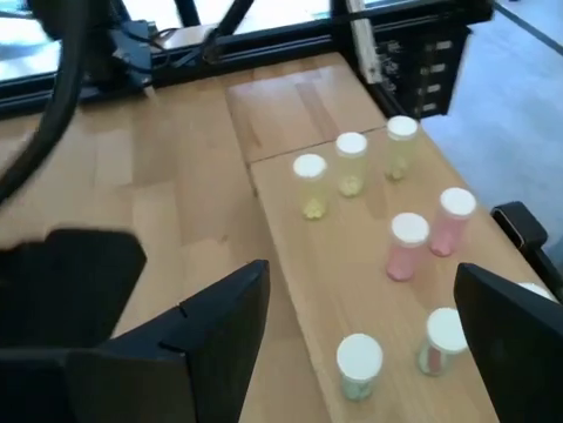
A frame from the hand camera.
The side of the gripper that the pink bottle @ <458, 207> is on is the right.
To grasp the small bottle @ <411, 229>, the jaws have to slide right.
To aim directly at the white cap @ <358, 351>, the end effector must shift, in its own camera frame, down.
